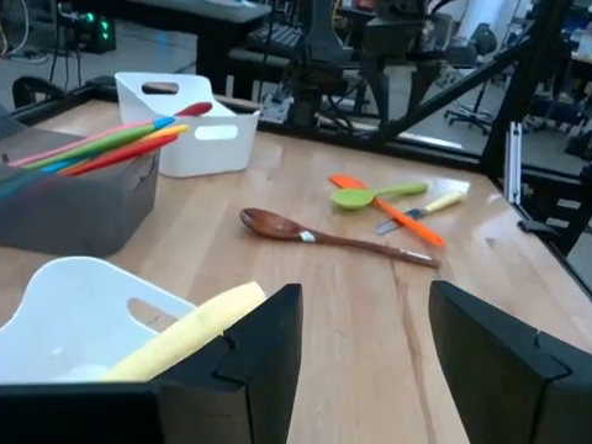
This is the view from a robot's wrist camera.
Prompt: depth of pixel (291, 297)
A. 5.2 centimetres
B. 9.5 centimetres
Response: B.

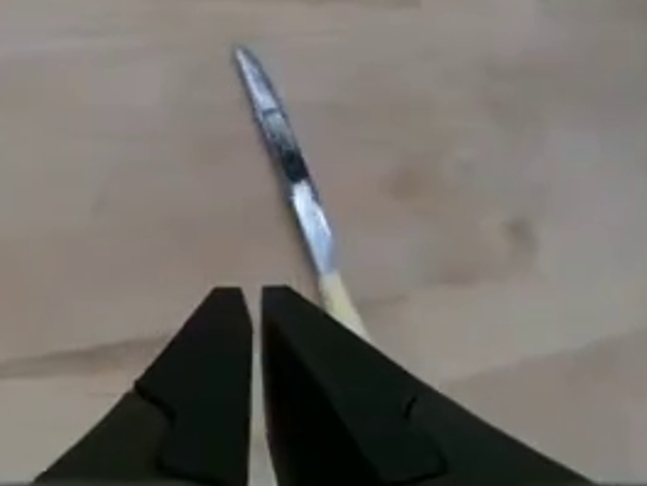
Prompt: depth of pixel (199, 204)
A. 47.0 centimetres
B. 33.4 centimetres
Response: B.

